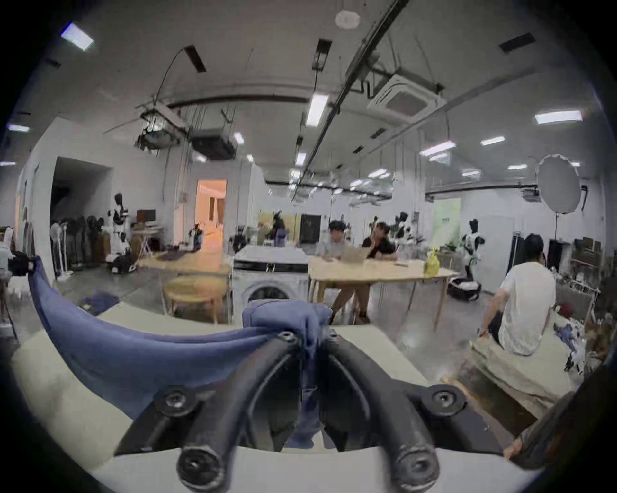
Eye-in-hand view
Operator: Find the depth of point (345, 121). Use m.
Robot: The depth is 5.68 metres.
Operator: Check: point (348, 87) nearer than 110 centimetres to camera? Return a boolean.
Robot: false
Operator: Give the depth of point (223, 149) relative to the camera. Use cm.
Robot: Close to 460 centimetres.
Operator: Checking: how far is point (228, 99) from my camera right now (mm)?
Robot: Estimated at 2764 millimetres.
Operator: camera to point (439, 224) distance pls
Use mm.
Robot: Roughly 4045 millimetres from the viewpoint.
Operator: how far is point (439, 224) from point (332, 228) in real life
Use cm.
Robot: It's about 358 centimetres.
